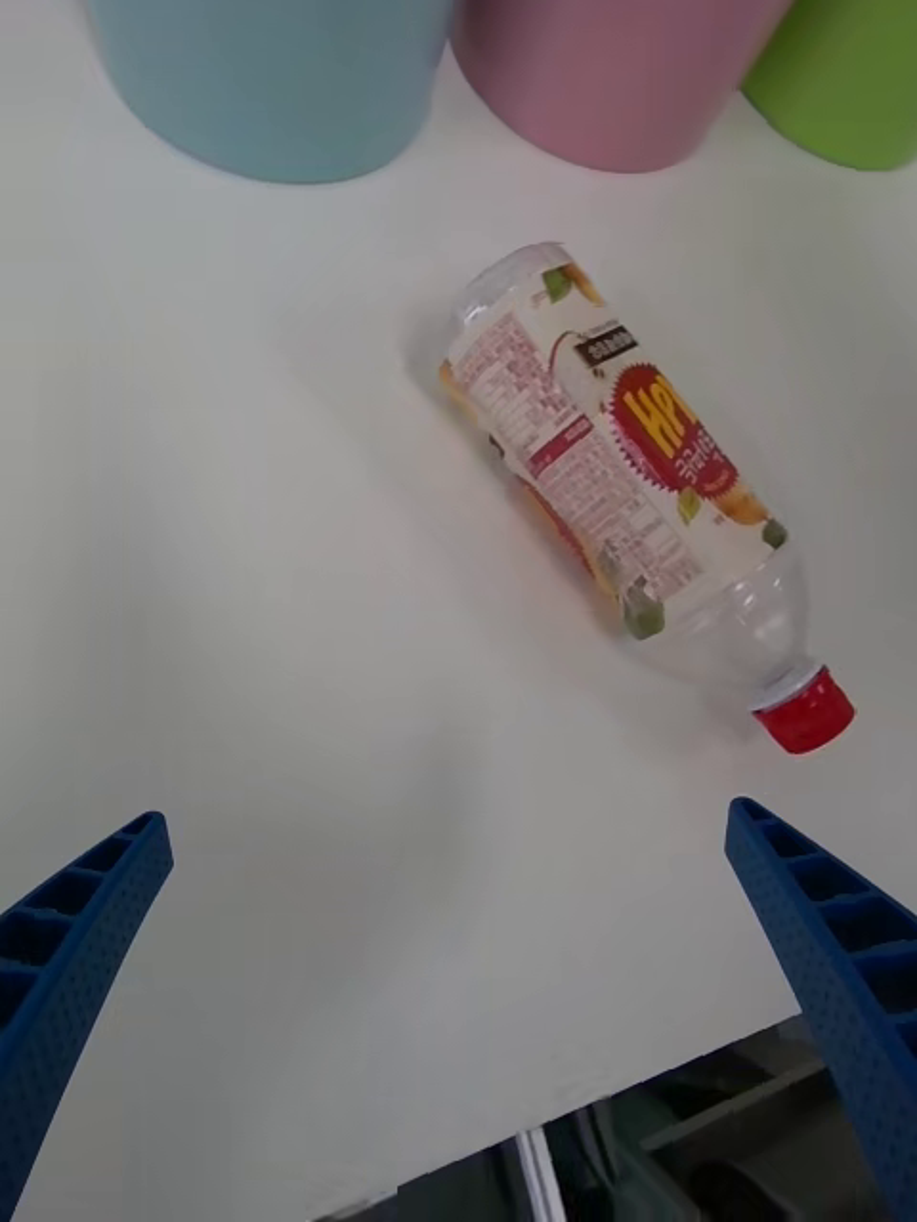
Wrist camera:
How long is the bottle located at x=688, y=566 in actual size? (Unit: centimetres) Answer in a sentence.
The length of the bottle located at x=688, y=566 is about 20.9 centimetres.
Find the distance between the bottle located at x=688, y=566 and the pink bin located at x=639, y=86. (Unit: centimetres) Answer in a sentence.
The Euclidean distance from the bottle located at x=688, y=566 to the pink bin located at x=639, y=86 measures 23.1 centimetres.
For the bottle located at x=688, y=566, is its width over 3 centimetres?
yes
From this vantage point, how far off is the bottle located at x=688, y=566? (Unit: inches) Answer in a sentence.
The bottle located at x=688, y=566 appears at a camera distance of 10.2 inches.
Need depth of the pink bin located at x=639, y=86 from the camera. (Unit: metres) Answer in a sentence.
The pink bin located at x=639, y=86 sits 0.332 metres from the camera.
